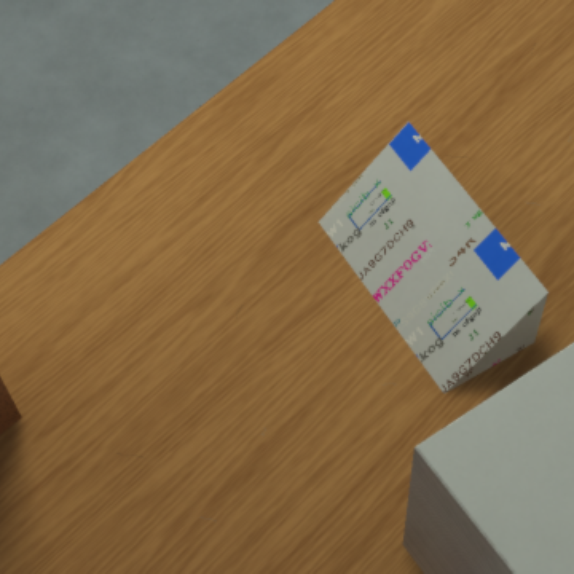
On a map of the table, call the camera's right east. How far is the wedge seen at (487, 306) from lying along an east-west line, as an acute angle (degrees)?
About 60 deg.

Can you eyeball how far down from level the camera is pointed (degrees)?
About 59 deg.

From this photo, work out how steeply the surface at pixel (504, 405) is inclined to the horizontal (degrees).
About 0 deg.

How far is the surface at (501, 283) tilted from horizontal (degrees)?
About 42 deg.

